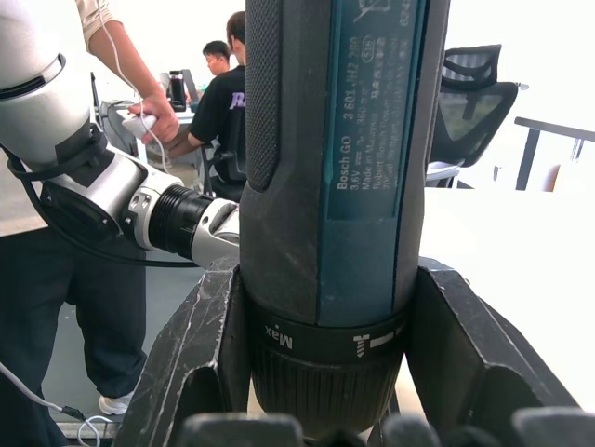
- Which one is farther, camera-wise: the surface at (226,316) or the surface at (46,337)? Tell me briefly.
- The surface at (46,337) is more distant.
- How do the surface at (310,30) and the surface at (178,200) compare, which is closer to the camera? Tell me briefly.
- That would be the surface at (310,30).
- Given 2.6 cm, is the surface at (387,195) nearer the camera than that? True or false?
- false
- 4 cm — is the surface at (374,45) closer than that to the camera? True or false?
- false
